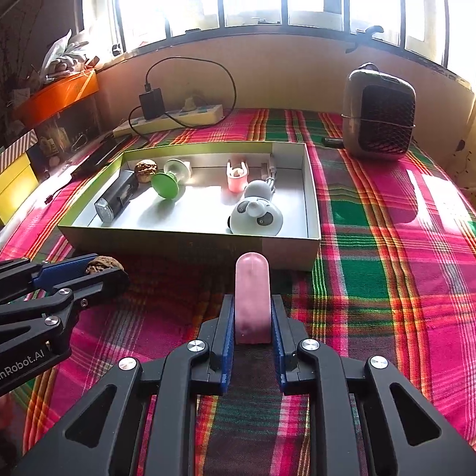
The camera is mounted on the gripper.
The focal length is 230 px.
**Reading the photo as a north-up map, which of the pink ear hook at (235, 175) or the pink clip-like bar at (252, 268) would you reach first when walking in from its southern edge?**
the pink clip-like bar

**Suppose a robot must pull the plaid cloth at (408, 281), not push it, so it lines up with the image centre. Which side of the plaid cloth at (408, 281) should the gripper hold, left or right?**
left

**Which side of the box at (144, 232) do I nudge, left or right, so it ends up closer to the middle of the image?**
left

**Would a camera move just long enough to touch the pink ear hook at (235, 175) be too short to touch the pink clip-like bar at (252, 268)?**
no

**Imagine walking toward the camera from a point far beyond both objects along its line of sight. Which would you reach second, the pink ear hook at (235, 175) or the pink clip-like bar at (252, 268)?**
the pink clip-like bar

